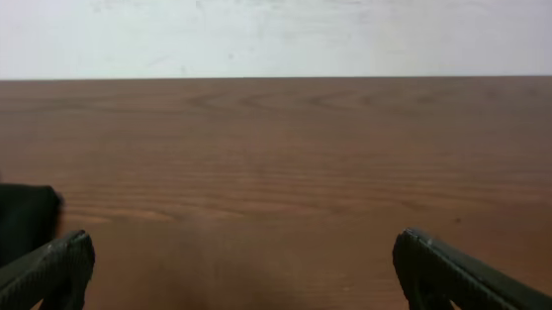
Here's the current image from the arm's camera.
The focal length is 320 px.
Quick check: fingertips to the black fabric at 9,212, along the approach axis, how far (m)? 0.142 metres
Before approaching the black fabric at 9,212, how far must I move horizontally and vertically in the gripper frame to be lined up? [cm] left: 20.1 centimetres, down: 10.8 centimetres
